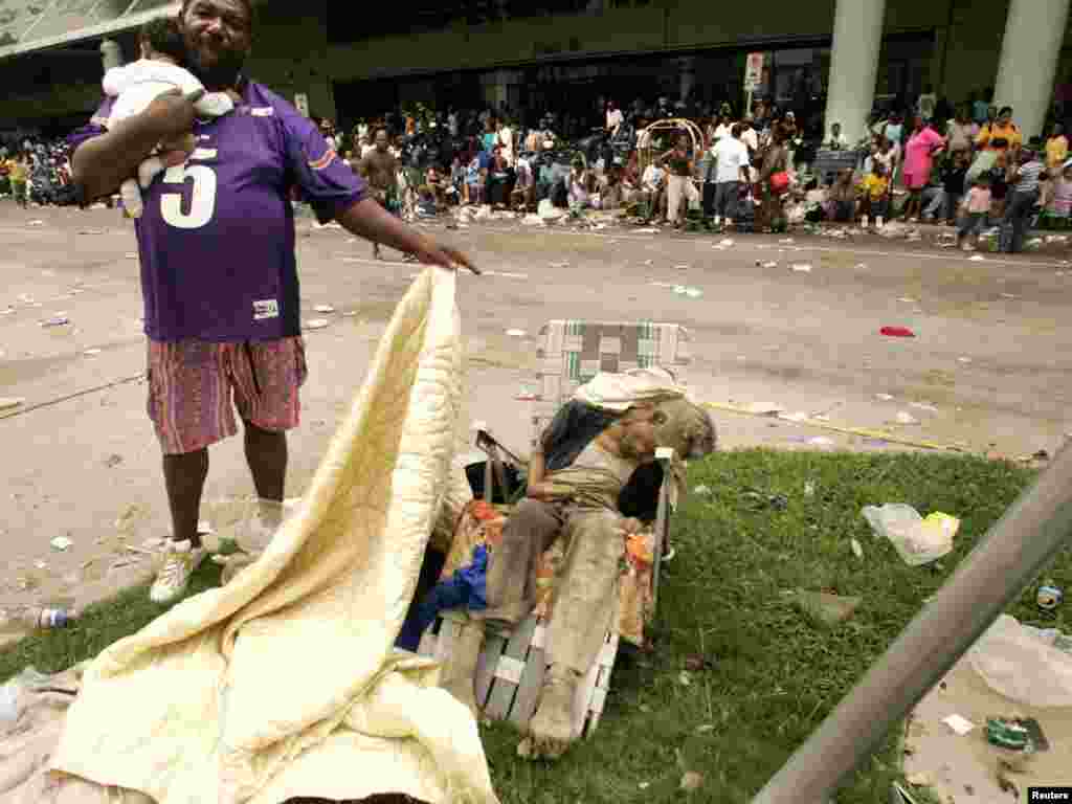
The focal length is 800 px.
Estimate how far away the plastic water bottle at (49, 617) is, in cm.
297.5
